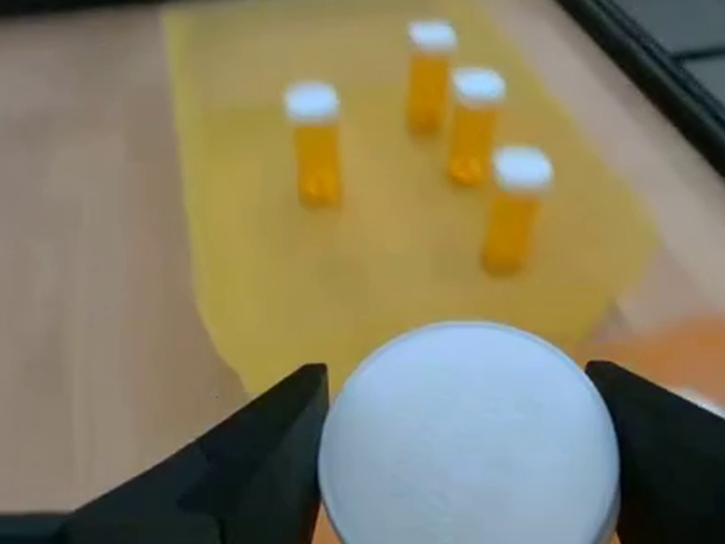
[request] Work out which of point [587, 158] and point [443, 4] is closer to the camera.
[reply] point [587, 158]
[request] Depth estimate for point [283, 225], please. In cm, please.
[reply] 34.5 centimetres
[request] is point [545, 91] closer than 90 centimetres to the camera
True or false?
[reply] true
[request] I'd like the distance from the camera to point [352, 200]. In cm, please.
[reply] 35.8 centimetres
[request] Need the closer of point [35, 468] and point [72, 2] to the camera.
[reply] point [35, 468]
